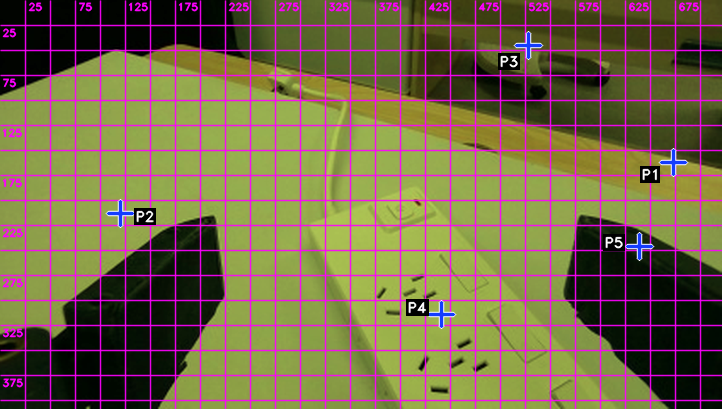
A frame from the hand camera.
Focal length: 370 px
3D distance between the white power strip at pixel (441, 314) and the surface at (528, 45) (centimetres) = 131.2
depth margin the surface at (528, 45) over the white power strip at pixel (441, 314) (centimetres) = 104.6
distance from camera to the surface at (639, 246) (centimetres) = 7.5
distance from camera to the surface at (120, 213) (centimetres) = 29.6
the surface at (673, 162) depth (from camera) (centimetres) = 34.8
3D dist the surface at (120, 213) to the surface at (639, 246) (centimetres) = 33.4
